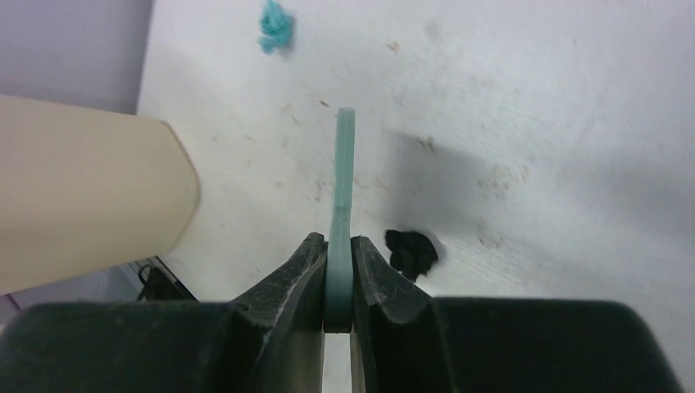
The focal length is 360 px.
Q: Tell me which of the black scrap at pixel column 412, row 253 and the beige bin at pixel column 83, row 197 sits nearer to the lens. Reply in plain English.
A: the black scrap
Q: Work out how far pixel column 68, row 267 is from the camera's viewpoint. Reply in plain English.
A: About 0.426 m.
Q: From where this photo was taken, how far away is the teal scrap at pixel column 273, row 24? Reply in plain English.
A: 0.383 m, roughly.
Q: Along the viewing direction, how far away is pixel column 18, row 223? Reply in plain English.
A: That's 0.345 m.
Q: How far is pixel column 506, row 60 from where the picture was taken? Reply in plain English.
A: That's 0.269 m.
